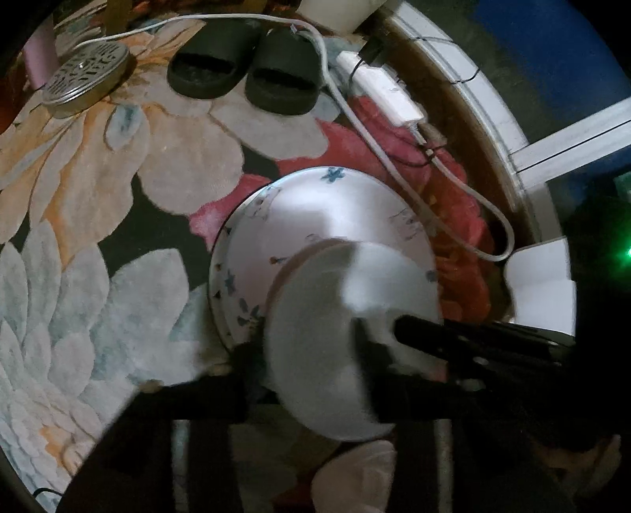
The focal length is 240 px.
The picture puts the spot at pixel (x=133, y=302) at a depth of 15.7 cm.
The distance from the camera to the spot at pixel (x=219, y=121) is 22.0 cm.
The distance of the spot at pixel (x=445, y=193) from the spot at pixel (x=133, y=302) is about 46.1 cm.
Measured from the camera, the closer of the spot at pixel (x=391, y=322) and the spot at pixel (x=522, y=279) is the spot at pixel (x=391, y=322).
